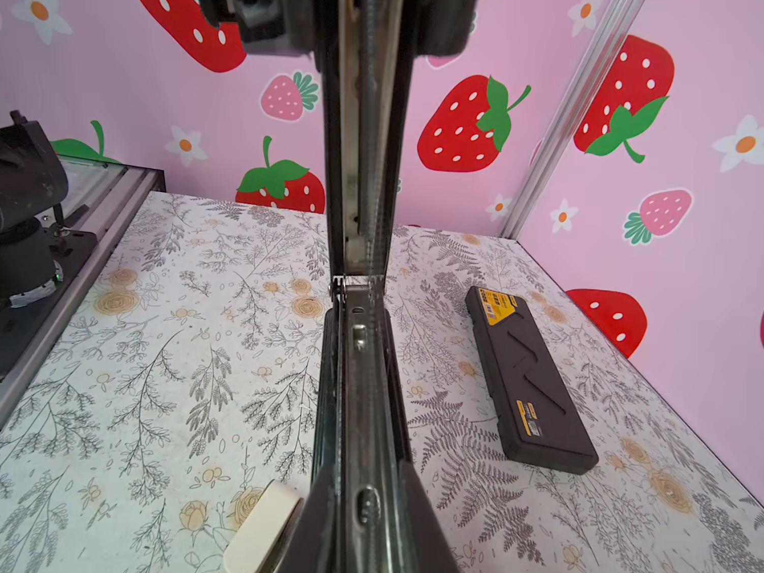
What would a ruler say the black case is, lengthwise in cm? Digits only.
24.3

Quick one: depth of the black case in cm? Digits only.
39.0

